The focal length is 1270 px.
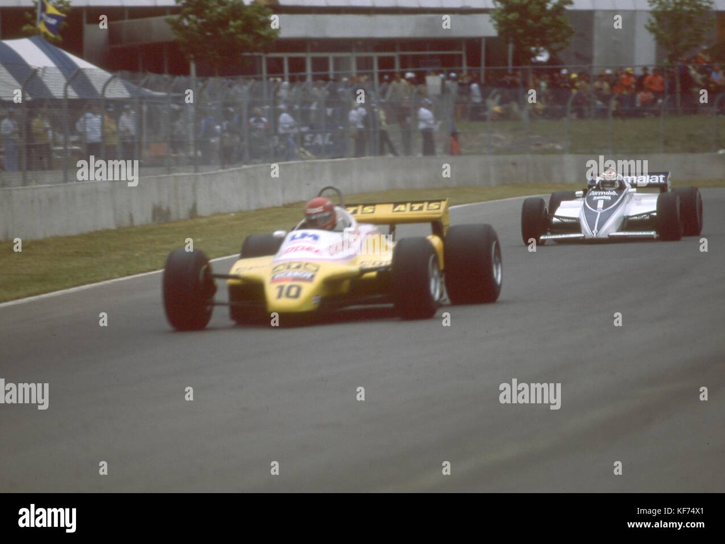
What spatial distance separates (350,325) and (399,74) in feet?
113

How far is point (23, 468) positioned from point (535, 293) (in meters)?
7.14

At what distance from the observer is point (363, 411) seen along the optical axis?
714 centimetres

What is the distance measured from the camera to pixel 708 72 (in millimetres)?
33852

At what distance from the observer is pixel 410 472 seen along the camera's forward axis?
586cm

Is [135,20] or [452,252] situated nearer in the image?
[452,252]

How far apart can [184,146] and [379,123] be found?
9467 millimetres

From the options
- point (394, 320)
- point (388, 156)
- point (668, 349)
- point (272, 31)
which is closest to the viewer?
point (668, 349)

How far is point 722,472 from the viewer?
5759 millimetres

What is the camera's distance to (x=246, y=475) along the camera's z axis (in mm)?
5832

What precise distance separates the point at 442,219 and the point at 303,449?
6147 millimetres

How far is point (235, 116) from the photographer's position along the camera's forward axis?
25.4 m

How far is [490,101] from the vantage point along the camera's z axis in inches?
1291

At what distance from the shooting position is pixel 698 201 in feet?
59.0

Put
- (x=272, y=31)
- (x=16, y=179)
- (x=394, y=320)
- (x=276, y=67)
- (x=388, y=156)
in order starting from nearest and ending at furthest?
(x=394, y=320) < (x=16, y=179) < (x=388, y=156) < (x=272, y=31) < (x=276, y=67)

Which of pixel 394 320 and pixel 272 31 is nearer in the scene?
pixel 394 320

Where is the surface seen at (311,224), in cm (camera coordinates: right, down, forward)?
(-45, -42, 1130)

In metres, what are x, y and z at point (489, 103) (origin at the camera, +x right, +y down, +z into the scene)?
(3.27, -4.36, 32.82)

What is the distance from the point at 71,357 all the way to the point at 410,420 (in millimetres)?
3737

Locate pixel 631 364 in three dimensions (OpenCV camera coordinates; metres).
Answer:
(1.78, 0.61, 8.42)

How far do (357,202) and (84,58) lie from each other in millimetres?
22205

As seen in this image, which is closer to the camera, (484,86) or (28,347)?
(28,347)

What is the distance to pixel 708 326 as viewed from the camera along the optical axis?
394 inches
